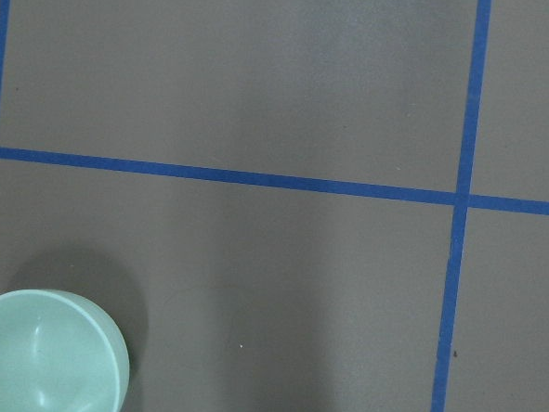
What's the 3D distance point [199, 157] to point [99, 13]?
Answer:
0.151 meters
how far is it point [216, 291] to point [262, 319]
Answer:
0.044 meters
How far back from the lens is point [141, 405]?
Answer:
0.369 meters
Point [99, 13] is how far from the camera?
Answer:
0.363 meters
